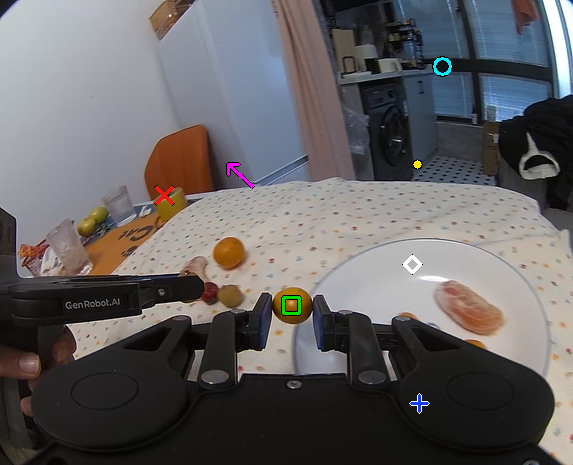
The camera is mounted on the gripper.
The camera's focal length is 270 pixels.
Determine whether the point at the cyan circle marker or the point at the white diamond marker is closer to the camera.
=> the point at the white diamond marker
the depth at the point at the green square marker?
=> 13.4 cm
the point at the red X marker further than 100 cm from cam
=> no
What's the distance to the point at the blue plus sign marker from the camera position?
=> 4.4 cm
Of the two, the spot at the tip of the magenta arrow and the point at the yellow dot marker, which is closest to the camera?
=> the spot at the tip of the magenta arrow
